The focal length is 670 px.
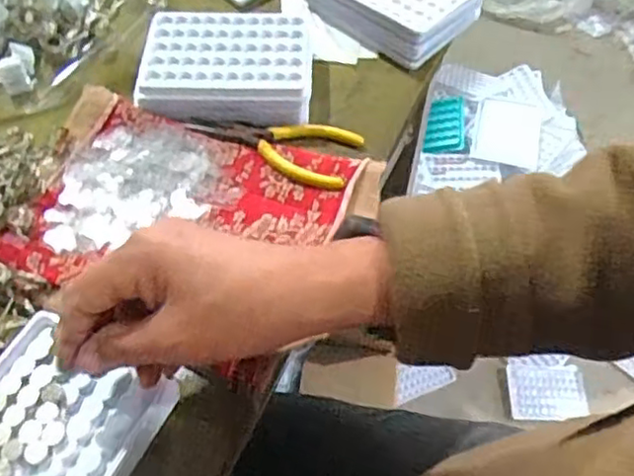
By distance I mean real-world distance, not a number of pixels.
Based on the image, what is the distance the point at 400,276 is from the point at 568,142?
77.5 cm

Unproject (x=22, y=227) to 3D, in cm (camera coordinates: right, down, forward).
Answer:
(-18.7, -0.7, 42.2)

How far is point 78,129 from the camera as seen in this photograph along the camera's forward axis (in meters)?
0.467

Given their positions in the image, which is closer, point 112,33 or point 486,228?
point 486,228

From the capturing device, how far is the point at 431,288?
29.6 centimetres

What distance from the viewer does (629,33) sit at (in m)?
1.646

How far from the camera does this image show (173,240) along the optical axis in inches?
11.99

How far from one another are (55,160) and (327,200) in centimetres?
18.9

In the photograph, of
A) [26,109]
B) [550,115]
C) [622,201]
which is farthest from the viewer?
[550,115]

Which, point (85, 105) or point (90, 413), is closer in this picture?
point (90, 413)

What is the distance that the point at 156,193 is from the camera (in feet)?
1.465

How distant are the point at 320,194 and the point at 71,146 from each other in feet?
0.578

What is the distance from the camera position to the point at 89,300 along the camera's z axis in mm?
310

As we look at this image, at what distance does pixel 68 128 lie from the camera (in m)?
0.467

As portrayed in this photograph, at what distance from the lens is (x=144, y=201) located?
44.2 centimetres

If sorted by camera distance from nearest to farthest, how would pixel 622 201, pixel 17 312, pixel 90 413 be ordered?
pixel 622 201 < pixel 90 413 < pixel 17 312

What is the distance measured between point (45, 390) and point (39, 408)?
1.0 centimetres

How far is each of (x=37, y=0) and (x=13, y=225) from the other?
210 mm

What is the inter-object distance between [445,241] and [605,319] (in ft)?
0.280

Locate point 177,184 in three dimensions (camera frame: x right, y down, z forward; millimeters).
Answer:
(-95, -36, 450)

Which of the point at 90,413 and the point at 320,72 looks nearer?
the point at 90,413

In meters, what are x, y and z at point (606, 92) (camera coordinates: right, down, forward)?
(0.697, -0.351, 1.606)

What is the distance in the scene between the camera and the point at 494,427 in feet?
1.709
